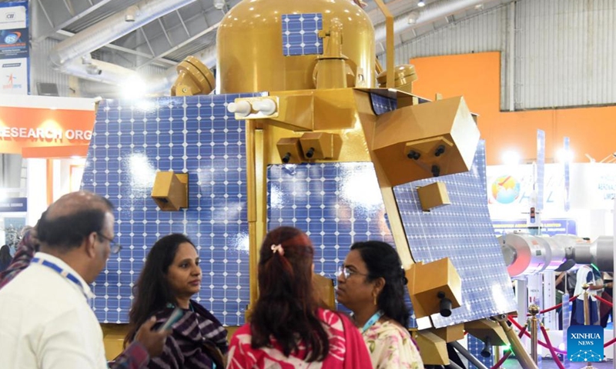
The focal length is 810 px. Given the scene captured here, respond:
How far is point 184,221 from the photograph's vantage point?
486cm

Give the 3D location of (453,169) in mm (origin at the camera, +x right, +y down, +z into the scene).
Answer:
(818, -84, 4566)

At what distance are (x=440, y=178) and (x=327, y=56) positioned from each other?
1.20 m

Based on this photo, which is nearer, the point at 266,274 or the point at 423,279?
the point at 266,274

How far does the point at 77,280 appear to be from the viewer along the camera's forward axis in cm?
243

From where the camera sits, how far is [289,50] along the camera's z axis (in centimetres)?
526

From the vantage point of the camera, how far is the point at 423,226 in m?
5.01

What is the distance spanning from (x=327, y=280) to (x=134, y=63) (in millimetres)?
18542

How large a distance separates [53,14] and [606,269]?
45.1 ft

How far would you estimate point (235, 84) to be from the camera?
546cm

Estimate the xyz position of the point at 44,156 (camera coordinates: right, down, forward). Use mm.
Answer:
(-4109, -438, 12695)

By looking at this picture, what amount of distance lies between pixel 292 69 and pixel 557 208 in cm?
1304

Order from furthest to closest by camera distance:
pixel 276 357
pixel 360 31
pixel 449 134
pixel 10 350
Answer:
1. pixel 360 31
2. pixel 449 134
3. pixel 276 357
4. pixel 10 350

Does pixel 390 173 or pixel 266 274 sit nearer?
pixel 266 274

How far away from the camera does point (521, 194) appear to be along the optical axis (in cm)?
1741

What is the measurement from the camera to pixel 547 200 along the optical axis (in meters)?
17.2

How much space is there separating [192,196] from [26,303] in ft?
8.64

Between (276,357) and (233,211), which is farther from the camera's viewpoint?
(233,211)

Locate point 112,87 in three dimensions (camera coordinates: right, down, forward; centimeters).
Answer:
(-537, -267, 2233)

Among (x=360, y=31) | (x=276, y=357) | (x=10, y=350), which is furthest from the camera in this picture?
(x=360, y=31)

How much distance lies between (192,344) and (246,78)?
91.9 inches

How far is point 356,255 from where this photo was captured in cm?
365

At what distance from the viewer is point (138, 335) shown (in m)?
3.12
